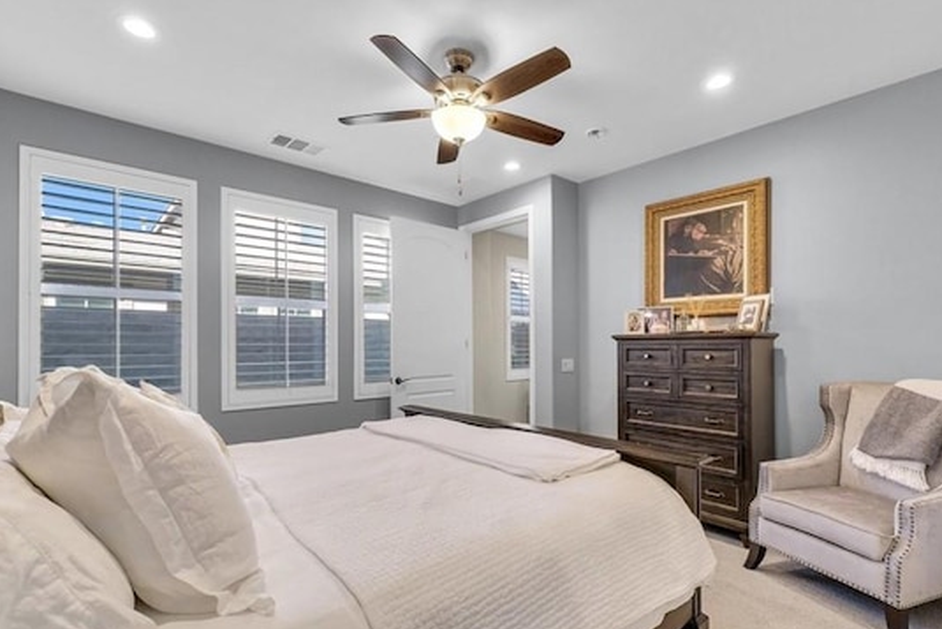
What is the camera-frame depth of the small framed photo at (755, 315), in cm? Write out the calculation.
Opposite edges: (756, 294), (756, 332)
Actual size parallel to the image plane ~ 25.3 cm
Apparent size = 332 - 294 = 38 px
Focal length ~ 470 px
Distance from the camera = focal length * actual size / apparent size = 470 * 25.3 / 38 = 312.9 cm
